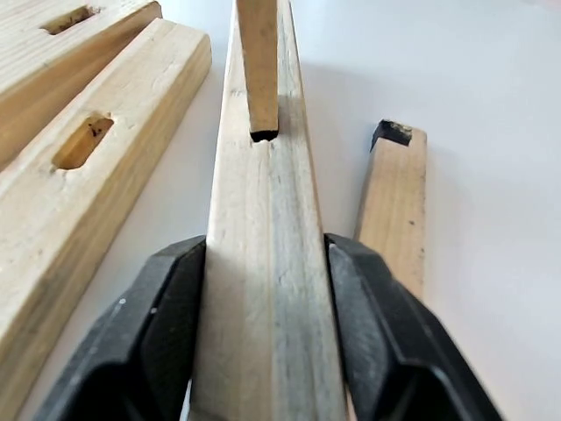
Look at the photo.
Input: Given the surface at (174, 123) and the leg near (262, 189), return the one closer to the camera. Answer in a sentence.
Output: Checking the surface at (174, 123) against the leg near (262, 189), the one with less depth is the leg near (262, 189).
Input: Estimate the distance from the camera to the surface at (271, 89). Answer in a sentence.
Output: The image puts the surface at (271, 89) at a depth of 3.7 in.
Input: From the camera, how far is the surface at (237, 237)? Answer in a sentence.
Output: The distance from the camera to the surface at (237, 237) is 3.5 in.
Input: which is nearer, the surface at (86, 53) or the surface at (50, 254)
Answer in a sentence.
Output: For the surface at (86, 53) versus the surface at (50, 254), closer to the camera is the surface at (50, 254).
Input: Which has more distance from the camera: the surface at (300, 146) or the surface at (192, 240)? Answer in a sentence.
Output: Comparing the surface at (192, 240) with the surface at (300, 146), the object at greater depth is the surface at (300, 146).
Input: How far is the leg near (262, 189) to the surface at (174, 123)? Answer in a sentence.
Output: Between the leg near (262, 189) and the surface at (174, 123), the distance is 3.1 in.
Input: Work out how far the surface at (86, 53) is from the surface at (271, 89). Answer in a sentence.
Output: distance from the surface at (86, 53) to the surface at (271, 89) is roughly 4.2 in
